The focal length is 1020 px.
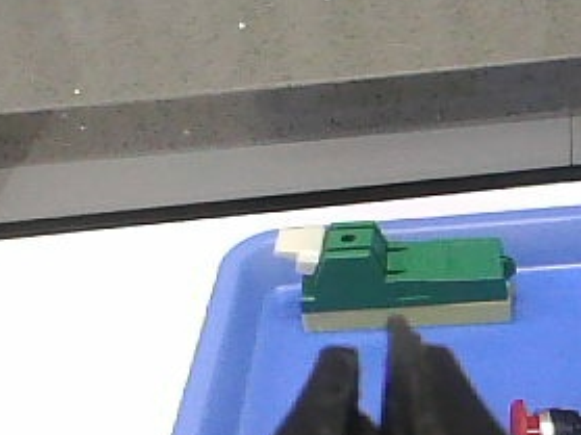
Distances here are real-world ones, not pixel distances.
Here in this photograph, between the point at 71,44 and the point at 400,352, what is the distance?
0.70 metres

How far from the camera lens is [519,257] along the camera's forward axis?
1.971ft

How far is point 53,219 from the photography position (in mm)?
740

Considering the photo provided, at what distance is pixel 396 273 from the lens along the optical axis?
57.0 centimetres

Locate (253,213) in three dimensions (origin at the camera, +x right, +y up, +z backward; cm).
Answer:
(-2.6, 0.3, -72.3)

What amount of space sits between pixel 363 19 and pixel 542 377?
318 mm

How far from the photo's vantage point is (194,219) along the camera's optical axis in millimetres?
732

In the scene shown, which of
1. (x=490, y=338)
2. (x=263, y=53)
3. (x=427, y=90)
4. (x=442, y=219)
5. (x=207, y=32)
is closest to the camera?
(x=490, y=338)

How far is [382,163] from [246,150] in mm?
92

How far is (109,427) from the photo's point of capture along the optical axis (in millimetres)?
556

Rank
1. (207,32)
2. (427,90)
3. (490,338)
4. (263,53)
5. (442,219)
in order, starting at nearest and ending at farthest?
(490,338) < (442,219) < (427,90) < (263,53) < (207,32)

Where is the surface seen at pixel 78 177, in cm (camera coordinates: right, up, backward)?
(-14.4, 2.7, -71.7)

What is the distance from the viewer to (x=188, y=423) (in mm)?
503

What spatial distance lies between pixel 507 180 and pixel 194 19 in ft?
0.88

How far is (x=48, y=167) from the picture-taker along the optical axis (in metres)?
0.71

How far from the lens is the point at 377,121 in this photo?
0.67 metres

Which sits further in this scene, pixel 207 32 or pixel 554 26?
pixel 207 32

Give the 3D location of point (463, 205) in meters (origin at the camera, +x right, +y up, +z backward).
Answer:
(0.116, 0.008, -0.676)

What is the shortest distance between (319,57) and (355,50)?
0.081ft

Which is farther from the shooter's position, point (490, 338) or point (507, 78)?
point (507, 78)

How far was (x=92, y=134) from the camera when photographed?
69.3 cm

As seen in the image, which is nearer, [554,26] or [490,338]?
[490,338]

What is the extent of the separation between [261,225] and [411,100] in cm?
13.3
